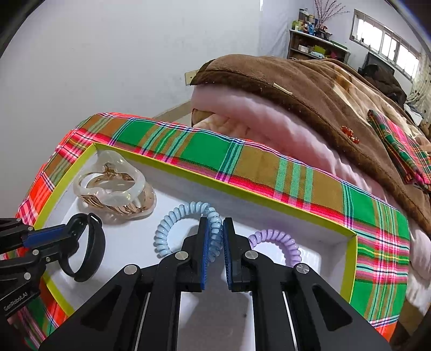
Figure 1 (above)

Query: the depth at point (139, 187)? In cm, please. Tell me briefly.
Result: 11.2 centimetres from the camera.
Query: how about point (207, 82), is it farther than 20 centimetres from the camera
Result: Yes.
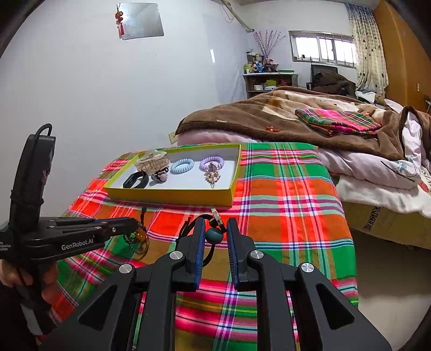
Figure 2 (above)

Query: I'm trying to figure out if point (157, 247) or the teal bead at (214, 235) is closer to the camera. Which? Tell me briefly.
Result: I'd say the teal bead at (214, 235).
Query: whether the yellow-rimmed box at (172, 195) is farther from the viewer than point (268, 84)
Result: No.
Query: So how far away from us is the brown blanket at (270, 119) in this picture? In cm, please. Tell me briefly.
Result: 63.0 centimetres.
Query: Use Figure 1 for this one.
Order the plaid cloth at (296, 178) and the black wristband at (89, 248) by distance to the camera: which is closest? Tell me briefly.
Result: The black wristband is closer to the camera.
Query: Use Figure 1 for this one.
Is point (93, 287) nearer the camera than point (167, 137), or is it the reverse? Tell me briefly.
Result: Point (93, 287) is in front.
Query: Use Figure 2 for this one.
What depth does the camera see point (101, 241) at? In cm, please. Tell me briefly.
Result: Point (101, 241) sits about 11.1 centimetres away.
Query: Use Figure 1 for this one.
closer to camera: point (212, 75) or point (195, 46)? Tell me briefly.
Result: Point (212, 75) is nearer the lens.
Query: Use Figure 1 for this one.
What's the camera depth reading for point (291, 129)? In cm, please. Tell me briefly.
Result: 25.3 centimetres or so.
